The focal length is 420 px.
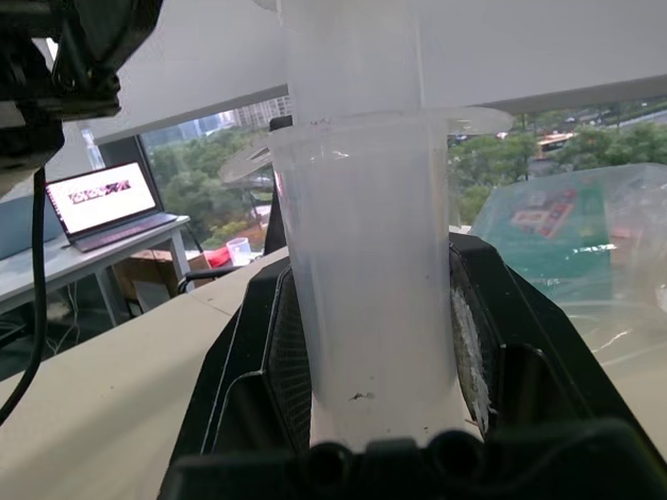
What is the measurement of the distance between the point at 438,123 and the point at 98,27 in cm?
10.2

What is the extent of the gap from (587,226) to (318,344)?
39.6cm

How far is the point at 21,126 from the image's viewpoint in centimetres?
12.1

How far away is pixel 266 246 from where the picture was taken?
0.91 metres

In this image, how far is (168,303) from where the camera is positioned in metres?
0.61

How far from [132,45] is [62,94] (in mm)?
28

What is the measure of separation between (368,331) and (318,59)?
5.1 centimetres

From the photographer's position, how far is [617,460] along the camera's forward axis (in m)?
0.05

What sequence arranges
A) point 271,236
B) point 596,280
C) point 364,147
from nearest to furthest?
1. point 364,147
2. point 596,280
3. point 271,236

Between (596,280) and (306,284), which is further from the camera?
(596,280)

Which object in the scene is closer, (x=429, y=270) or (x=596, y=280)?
(x=429, y=270)

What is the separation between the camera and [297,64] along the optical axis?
7.9 centimetres

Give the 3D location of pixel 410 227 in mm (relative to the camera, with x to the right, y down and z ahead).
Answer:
(14, -4, 75)

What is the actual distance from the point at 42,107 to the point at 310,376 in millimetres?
113

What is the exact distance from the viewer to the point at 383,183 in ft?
0.24

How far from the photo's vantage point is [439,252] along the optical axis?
0.08 metres

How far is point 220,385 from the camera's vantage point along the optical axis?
0.198 ft

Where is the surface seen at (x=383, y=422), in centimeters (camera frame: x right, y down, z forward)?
(1.0, 3.5, 8.4)

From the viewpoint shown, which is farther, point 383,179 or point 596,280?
point 596,280

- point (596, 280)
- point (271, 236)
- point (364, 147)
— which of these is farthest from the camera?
point (271, 236)

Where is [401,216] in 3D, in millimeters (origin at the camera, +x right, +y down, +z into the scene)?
(12, -6, 74)

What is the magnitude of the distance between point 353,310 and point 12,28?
5.09 inches

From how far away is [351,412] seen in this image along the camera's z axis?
8.4 centimetres
